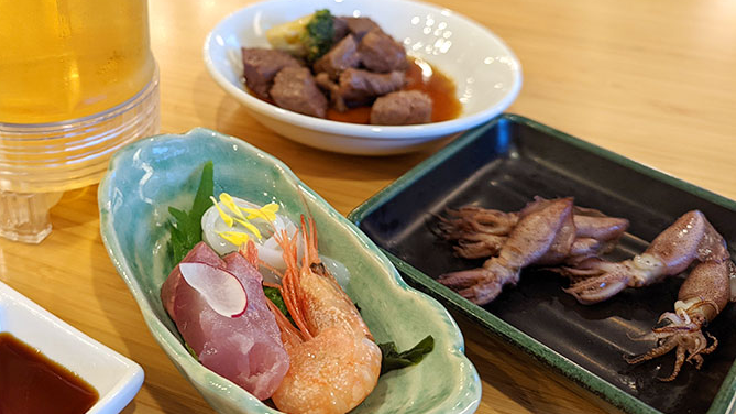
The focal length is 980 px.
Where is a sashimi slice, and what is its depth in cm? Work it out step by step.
Position in the image: (229, 334)
Edge pixels: (183, 259), (274, 392)
Apparent size = √((274 - 183)² + (392 - 259)²) = 161 px
True size ≈ 4.8 cm
Depth = focal length × true size / apparent size = 980 × 4.8 / 161 = 29.2 cm
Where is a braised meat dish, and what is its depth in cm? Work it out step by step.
Position in the image: (347, 74)
Edge pixels: (241, 50), (457, 98)
Apparent size = √((457 - 241)² + (98 - 50)²) = 221 px
True size ≈ 10.3 cm
Depth = focal length × true size / apparent size = 980 × 10.3 / 221 = 45.7 cm
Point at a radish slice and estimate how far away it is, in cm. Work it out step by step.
Position in the image: (216, 287)
Edge pixels: (180, 262), (244, 308)
Apparent size = √((244 - 180)² + (308 - 262)²) = 79 px
True size ≈ 2.4 cm
Depth = focal length × true size / apparent size = 980 × 2.4 / 79 = 29.8 cm
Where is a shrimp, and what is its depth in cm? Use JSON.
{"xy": [320, 337], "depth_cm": 29.9}
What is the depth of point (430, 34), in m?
0.513
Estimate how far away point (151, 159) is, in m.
0.353
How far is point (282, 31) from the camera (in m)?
0.490
